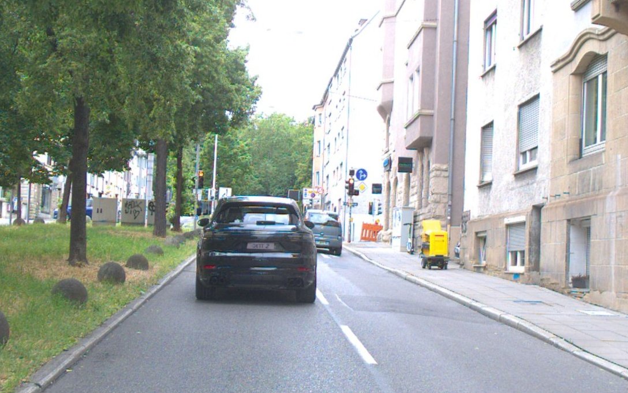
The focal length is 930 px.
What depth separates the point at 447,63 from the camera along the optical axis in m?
35.4

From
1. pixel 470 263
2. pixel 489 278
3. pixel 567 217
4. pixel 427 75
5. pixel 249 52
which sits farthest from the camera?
pixel 249 52

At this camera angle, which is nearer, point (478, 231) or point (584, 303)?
point (584, 303)

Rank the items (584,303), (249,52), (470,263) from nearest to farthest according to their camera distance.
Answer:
(584,303) < (470,263) < (249,52)

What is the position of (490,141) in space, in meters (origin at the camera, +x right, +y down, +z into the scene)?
(5.19, -1.52, 27.58)

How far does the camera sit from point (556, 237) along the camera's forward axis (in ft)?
68.0

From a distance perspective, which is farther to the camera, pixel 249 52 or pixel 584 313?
pixel 249 52

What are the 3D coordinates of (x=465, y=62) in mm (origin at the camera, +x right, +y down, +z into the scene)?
(5701, -4804, 35439)

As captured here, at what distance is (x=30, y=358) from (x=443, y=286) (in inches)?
555

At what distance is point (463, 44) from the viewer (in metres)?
35.5

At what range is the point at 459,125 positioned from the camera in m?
35.3

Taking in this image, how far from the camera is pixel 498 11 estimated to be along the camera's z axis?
27.1 metres

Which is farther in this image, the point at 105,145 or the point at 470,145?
the point at 105,145

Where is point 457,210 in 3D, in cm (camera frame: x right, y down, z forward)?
(534, 50, 3503)

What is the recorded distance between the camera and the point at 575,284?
19824mm

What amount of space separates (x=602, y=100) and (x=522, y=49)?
17.6 feet

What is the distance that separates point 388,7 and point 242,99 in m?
11.5

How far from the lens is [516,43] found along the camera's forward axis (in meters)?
25.0

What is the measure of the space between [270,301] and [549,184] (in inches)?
357

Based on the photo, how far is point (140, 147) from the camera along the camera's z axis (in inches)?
1408

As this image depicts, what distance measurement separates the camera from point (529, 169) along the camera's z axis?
2313 centimetres

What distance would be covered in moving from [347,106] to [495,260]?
46.6m

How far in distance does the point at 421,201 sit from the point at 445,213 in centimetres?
382
